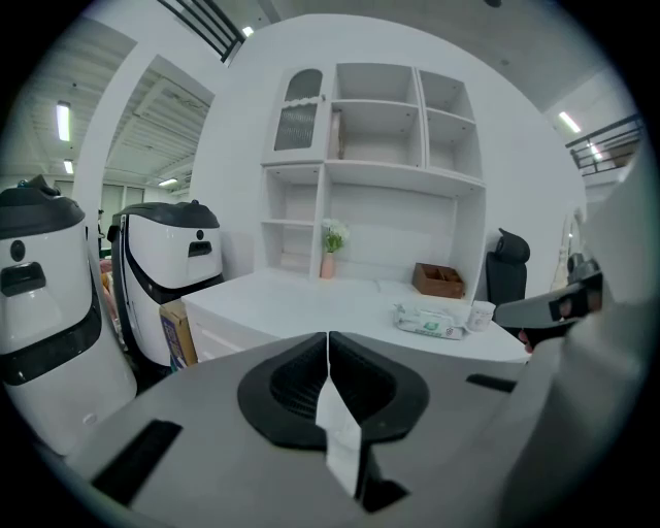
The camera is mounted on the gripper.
Of the spot at pixel (x=279, y=239) and the spot at pixel (x=225, y=311), the shallower in depth is the spot at pixel (x=225, y=311).
Of the spot at pixel (x=209, y=321) and the spot at pixel (x=239, y=198), the shallower in depth is the spot at pixel (x=209, y=321).
Of the spot at pixel (x=221, y=245) and the spot at pixel (x=303, y=163), the shallower in depth is the spot at pixel (x=303, y=163).
